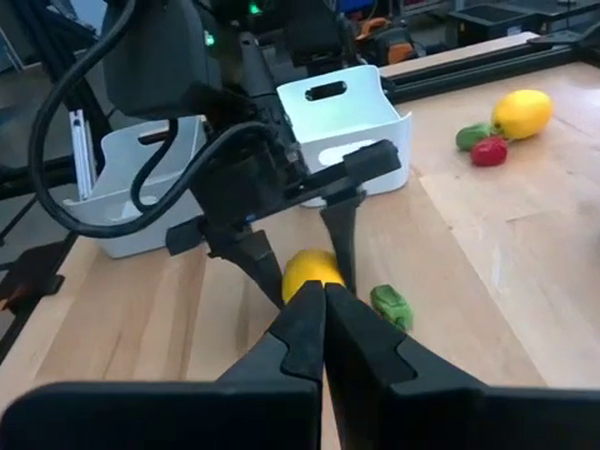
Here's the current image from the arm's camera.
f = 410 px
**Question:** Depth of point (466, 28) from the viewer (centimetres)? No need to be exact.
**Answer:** approx. 209cm

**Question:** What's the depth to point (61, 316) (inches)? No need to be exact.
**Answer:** approx. 15in

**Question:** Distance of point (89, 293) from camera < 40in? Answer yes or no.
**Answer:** yes

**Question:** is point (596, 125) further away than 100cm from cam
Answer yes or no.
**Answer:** no

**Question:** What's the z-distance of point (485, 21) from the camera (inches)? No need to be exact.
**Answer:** approx. 76in

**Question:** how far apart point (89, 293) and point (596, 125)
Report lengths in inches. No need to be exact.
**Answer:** approx. 23in

